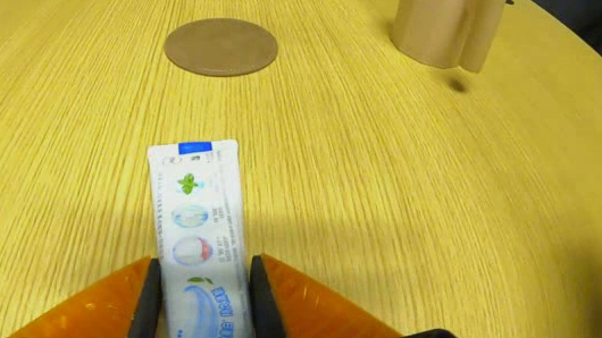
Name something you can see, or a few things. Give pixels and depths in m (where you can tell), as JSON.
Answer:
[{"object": "toothpaste", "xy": [199, 235]}, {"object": "round brown coaster", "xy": [220, 47], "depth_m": 0.291}, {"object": "tan cup", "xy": [445, 8], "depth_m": 0.265}]

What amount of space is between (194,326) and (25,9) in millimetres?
431

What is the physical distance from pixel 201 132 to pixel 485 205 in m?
0.198

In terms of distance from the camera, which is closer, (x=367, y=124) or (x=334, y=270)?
(x=334, y=270)

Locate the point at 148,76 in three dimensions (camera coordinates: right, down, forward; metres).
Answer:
(-0.115, -0.079, 0.249)

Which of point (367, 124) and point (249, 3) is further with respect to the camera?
point (249, 3)

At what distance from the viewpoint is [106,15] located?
0.306 metres

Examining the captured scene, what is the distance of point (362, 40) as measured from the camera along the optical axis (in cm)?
34.4

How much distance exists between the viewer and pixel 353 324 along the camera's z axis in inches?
4.14

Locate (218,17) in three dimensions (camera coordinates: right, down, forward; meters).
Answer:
(-0.078, -0.174, 0.330)

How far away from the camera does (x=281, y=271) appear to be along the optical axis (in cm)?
14.1

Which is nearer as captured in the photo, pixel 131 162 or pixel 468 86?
pixel 131 162

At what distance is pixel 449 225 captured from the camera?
0.687ft

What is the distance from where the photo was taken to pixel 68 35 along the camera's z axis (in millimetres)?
271

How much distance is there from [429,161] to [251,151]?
0.122m

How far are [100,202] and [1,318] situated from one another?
92 mm

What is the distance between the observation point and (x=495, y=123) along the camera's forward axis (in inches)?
11.41

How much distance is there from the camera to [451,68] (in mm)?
339
